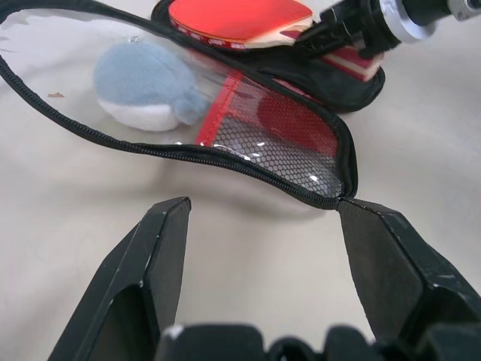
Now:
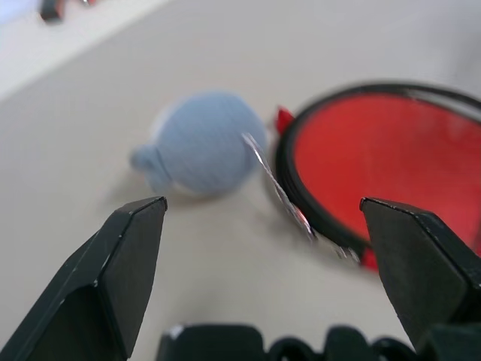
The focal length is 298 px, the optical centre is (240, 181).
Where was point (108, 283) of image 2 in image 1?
on the gripper
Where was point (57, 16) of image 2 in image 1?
out of view
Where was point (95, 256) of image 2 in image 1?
on the gripper
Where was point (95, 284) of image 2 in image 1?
on the gripper
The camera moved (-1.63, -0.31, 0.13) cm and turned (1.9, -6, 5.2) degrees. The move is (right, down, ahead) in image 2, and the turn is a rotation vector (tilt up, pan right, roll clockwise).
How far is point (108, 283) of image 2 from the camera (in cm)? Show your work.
Same point in image 1: it moves with the camera, so can't triangulate
Estimated depth ≈ 6.1 cm
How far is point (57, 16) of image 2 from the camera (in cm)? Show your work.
Same point in image 1: out of view, so can't triangulate
Estimated depth ≈ 44.0 cm
